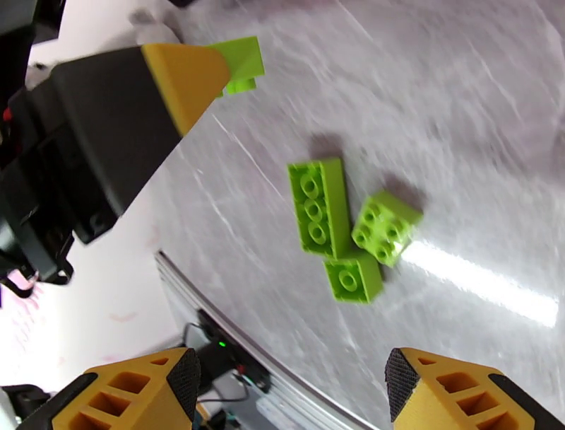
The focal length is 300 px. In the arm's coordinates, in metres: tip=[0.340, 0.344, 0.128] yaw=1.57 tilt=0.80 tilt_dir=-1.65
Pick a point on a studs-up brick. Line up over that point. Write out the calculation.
Studs-up brick: pixel (387, 220)
Where the gripper would land: (434, 242)
Offset right in the picture ~ -0.024 m
Offset up in the picture ~ 0.013 m
Picture right, in the arm's axes = (cos(yaw), sin(yaw)) = (cos(1.57), sin(1.57)) = (0.001, 1.000)
Picture up, in the arm's axes = (-sin(yaw), cos(yaw)) = (-1.000, 0.001)
Move = offset right * picture right + offset up * picture up = -0.024 * (0.001, 1.000) + 0.013 * (-1.000, 0.001) = (-0.013, -0.024) m
Target = tip + move = (0.340, 0.344) + (-0.013, -0.024) = (0.327, 0.320) m
Length of the move = sqrt((-0.013)**2 + (-0.024)**2) = 0.027 m
Lined up before moving (within 0.02 m)? 0.027 >= 0.02, so no
